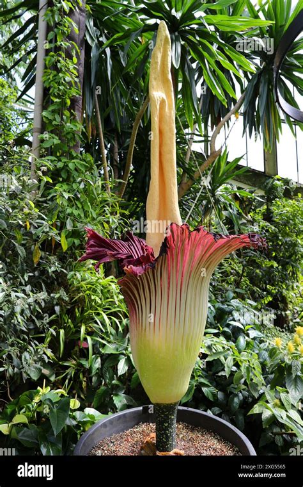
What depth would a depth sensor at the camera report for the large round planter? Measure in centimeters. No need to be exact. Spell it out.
two hundred thirty-one centimetres
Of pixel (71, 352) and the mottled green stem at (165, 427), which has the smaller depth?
the mottled green stem at (165, 427)
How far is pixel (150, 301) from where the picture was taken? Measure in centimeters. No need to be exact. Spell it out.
one hundred seventy-three centimetres
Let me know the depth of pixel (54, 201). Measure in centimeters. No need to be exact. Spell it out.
three hundred eight centimetres
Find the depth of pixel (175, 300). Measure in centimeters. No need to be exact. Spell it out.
one hundred seventy centimetres
